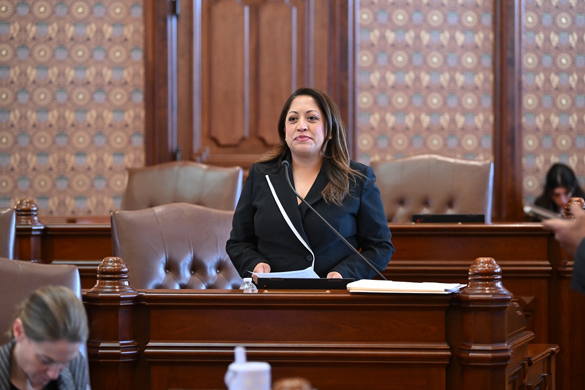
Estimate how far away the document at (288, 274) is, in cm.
664.0
